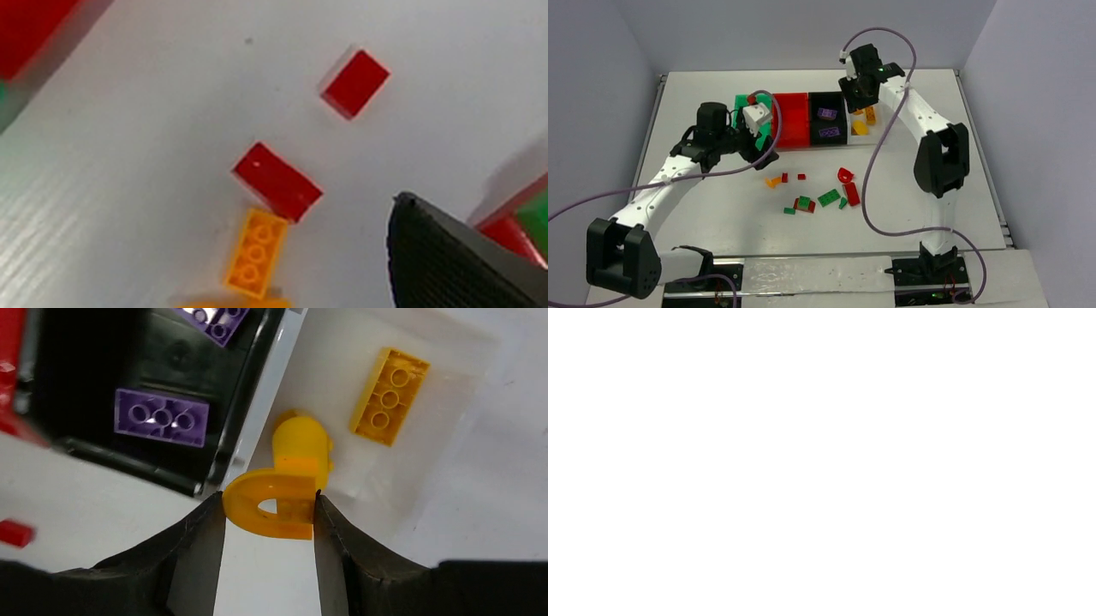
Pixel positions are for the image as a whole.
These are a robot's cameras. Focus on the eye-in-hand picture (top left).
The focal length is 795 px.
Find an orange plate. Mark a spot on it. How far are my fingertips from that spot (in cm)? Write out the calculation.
Where the fingertips would meet: pixel (155, 206), depth ≈ 14.9 cm
Orange plate: pixel (255, 252), depth ≈ 30.4 cm
Forward = object depth - fingertip depth = 30.4 - 14.9 = 15.5 cm
Right of the fingertips ≈ 3.2 cm
Down from the fingertips ≈ 3.6 cm
Distance = √(forward² + right² + down²) = √(15.5² + 3.2² + 3.6²) = 16.2 cm
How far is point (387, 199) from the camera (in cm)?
31.9
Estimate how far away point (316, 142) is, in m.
0.32
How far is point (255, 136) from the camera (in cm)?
32.0
